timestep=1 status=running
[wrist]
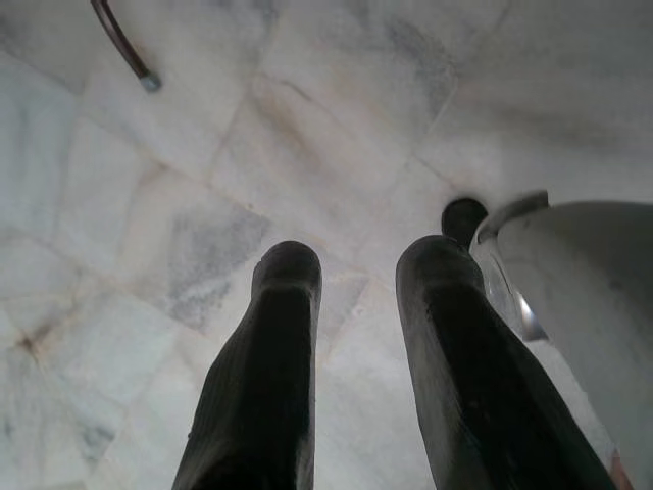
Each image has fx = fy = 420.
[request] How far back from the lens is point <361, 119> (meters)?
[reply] 0.591 m
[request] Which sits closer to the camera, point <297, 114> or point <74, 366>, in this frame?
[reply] Point <297, 114>
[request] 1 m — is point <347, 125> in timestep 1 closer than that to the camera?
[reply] Yep
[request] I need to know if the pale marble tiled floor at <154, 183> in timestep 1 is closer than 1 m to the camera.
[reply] Yep
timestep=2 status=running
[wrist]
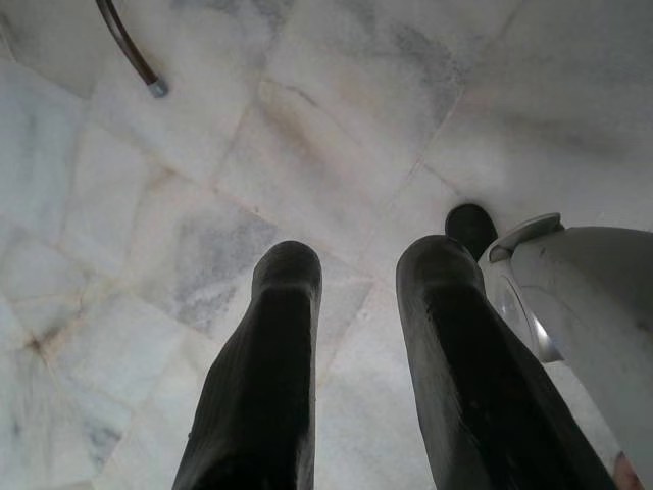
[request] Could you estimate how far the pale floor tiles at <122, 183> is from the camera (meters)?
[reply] 0.704 m
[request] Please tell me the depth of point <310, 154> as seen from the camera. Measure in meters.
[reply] 0.620 m
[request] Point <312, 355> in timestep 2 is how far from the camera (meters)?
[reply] 0.084 m
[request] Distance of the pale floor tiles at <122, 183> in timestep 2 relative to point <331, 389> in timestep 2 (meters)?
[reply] 0.492 m
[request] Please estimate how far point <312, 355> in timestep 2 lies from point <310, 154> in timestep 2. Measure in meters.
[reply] 0.559 m
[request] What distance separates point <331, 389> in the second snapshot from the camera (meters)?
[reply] 0.679 m
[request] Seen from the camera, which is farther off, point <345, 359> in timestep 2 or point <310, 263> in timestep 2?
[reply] Point <345, 359> in timestep 2
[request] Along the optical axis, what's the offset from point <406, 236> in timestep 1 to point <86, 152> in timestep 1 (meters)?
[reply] 0.101 m
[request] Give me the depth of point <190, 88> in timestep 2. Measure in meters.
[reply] 0.650 m
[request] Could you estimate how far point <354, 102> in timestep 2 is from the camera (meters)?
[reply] 0.596 m
